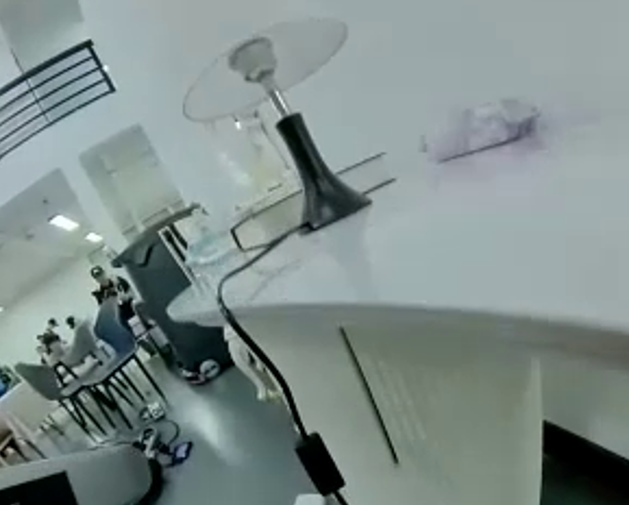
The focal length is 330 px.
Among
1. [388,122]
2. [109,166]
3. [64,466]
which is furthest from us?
[109,166]

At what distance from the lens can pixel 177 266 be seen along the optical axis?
198.8 centimetres

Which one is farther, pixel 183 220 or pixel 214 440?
pixel 183 220

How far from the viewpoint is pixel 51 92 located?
121.72 inches

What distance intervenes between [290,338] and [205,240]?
140.0 centimetres

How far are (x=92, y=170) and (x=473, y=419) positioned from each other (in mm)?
4320

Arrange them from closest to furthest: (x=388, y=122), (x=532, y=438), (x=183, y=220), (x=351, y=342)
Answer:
(x=351, y=342) → (x=532, y=438) → (x=388, y=122) → (x=183, y=220)

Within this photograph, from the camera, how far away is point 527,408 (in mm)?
357

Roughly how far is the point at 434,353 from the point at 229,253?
2.699 ft

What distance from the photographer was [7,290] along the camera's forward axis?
3.485 metres

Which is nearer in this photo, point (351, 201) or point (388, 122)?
point (351, 201)

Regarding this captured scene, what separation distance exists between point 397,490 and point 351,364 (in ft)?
0.675

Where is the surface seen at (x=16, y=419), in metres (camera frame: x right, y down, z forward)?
(-2.353, 1.146, 1.717)

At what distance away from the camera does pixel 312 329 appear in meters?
0.314

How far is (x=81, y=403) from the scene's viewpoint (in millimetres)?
2142

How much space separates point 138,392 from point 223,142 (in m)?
1.984

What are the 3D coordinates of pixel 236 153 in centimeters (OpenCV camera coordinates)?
(-36.0, -48.4, 160.4)

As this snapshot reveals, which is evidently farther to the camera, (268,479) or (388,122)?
(268,479)

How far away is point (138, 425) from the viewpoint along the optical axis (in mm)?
1706

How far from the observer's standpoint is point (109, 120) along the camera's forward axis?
3.281 meters

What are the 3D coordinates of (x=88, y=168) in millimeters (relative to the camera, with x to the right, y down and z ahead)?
(-2458, -1098, 3323)

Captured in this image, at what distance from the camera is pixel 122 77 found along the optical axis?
2727mm

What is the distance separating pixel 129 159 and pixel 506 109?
15.371ft
